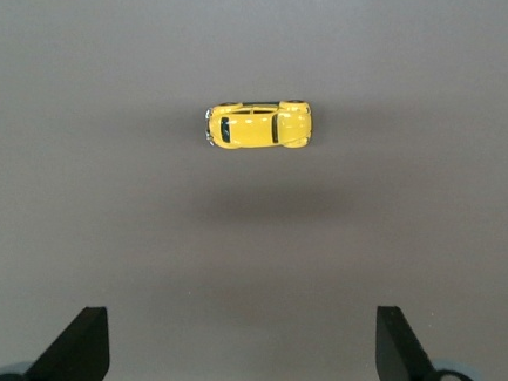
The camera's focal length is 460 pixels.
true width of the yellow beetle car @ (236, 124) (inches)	1.9
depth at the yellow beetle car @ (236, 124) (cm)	45.4
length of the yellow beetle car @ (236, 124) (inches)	4.2
